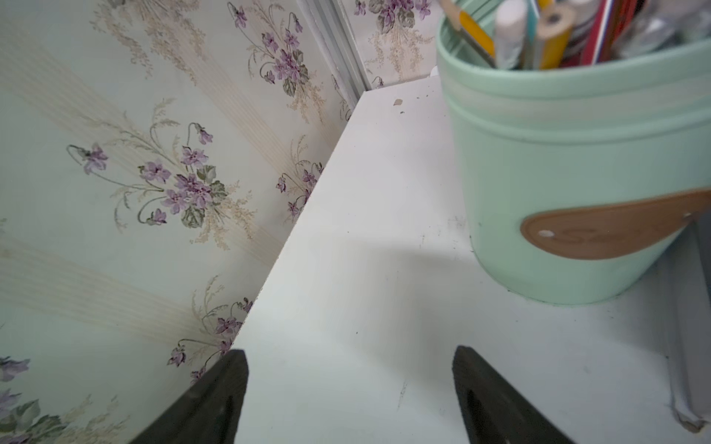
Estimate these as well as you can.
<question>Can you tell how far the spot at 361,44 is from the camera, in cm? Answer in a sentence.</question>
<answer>The camera sees the spot at 361,44 at a depth of 42.2 cm.</answer>
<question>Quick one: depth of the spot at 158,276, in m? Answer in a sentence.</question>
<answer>The spot at 158,276 appears at a camera distance of 0.259 m.</answer>
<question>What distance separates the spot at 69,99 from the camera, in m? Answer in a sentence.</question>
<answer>The spot at 69,99 has a depth from the camera of 0.202 m.</answer>
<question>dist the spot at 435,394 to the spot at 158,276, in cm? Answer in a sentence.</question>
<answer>The direct distance between the spot at 435,394 and the spot at 158,276 works out to 27.9 cm.</answer>
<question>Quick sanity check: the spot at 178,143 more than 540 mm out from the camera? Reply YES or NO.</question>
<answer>NO</answer>
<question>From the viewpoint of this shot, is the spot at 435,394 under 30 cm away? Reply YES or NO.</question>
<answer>YES</answer>
